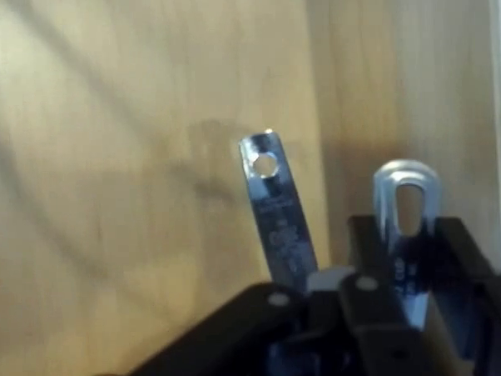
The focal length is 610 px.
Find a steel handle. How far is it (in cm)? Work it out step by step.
Position in the image: (281, 225)
Endpoints: (255, 219), (301, 206)
Size in the image = √((301 − 255)² + (219 − 206)²) = 48 px
Physical size ≈ 1.7 cm
Distance from the camera = focal length × physical size ÷ size in the image = 610 × 1.7 ÷ 48 = 21.6 cm
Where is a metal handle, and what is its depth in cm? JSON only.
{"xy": [387, 198], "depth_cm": 16.9}
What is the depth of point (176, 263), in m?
0.254
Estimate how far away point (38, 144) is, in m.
0.239
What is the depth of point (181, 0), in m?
0.240
